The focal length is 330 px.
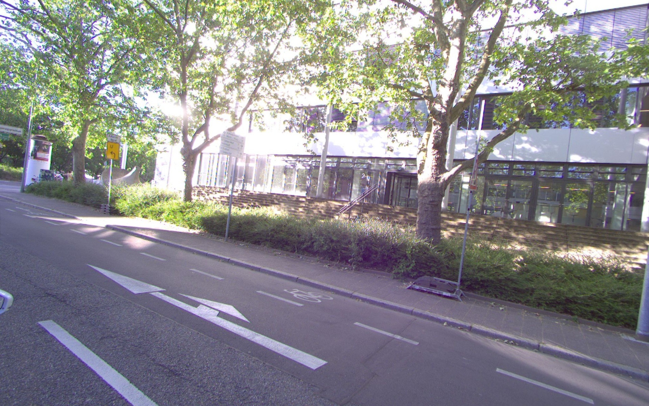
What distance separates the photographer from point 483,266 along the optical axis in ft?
25.0

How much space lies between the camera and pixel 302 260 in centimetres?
960

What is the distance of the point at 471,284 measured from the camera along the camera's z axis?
749cm

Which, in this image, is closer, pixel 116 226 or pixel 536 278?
pixel 536 278

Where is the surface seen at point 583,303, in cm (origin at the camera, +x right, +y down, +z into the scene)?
(502, 172, 650)

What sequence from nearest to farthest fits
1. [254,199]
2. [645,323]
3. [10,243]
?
1. [645,323]
2. [10,243]
3. [254,199]

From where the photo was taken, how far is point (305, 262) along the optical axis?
931 centimetres

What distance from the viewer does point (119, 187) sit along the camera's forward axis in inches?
672

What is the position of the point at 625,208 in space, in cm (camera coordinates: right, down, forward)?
(1444, -18, 1610)

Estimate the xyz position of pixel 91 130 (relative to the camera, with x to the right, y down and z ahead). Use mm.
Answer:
(-14640, -4921, 20833)

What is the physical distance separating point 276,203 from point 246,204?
197 centimetres

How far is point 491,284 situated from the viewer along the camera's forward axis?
7.26 meters

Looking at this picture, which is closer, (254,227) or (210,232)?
(254,227)

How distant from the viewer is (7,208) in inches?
534

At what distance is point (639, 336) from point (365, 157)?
18.8 meters

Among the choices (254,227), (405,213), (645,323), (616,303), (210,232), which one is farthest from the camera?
(405,213)

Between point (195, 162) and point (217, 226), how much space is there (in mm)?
3944

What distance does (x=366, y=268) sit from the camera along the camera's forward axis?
347 inches

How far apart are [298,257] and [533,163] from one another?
1517cm

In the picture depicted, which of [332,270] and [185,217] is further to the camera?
[185,217]

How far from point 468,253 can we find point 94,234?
414 inches

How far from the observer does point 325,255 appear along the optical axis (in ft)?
31.2

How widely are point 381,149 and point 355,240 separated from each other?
1478 centimetres
